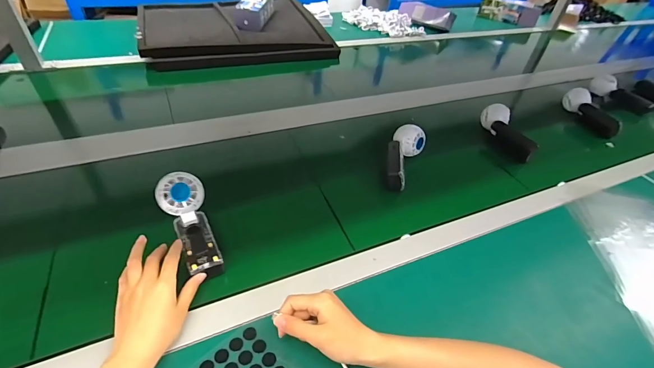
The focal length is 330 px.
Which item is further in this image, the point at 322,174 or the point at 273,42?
the point at 273,42

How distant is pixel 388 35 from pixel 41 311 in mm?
1272

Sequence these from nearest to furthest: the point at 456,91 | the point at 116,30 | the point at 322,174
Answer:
the point at 322,174 < the point at 456,91 < the point at 116,30

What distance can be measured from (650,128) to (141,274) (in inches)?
57.03

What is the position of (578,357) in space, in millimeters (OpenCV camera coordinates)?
(319, 220, 414)

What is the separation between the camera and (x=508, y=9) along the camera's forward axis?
1.55 m

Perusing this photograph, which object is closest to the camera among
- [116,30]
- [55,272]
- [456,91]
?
[55,272]

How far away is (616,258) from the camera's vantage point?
0.52 meters

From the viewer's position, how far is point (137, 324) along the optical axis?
1.159ft

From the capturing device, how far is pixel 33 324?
15.03 inches

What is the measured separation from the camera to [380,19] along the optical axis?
129.8cm

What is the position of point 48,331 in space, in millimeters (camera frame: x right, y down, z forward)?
(-333, 177, 390)

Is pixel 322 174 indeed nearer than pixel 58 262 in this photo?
No

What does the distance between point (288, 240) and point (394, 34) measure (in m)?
1.03

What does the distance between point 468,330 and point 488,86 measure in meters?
1.27

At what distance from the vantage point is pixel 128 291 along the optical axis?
1.245 feet

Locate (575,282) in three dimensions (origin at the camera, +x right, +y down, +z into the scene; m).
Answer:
(0.364, 0.144, 0.479)

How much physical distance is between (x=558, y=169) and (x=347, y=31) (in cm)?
88.4

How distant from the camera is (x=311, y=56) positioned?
106.7 cm

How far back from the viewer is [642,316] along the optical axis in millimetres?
450

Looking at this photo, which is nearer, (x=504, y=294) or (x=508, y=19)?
(x=504, y=294)

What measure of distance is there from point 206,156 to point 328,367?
0.53 m

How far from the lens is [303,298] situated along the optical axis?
14.39 inches
